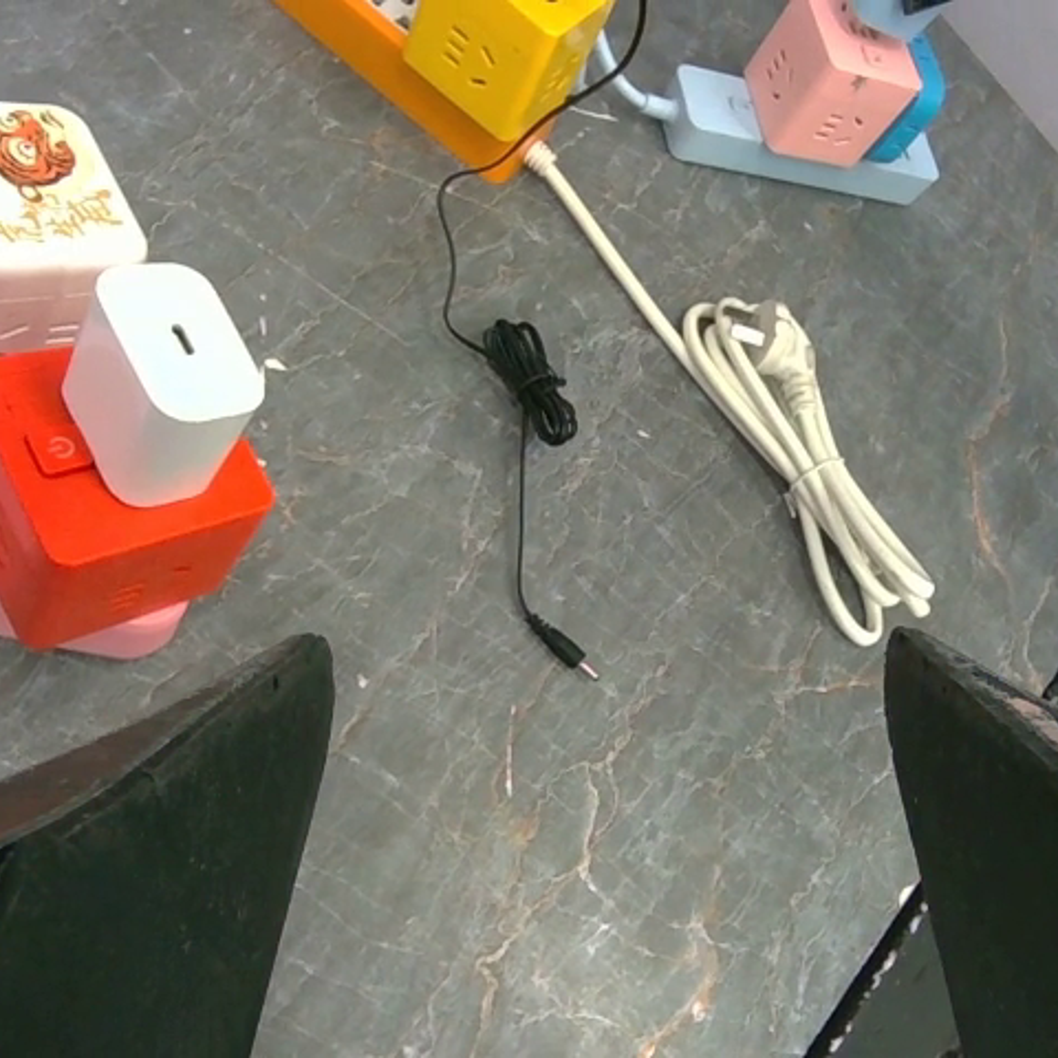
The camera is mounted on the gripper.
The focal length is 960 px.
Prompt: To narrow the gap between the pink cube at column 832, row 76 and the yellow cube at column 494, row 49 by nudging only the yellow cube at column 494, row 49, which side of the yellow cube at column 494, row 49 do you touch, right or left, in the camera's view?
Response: Left.

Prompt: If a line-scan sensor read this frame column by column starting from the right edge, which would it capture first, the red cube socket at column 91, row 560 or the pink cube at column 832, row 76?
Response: The pink cube.

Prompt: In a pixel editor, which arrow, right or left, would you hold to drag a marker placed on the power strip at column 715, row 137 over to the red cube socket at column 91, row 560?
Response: Left.

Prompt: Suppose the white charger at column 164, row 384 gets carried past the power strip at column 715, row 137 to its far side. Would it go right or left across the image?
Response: Right.

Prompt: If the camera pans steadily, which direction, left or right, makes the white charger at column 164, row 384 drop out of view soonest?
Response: Right.

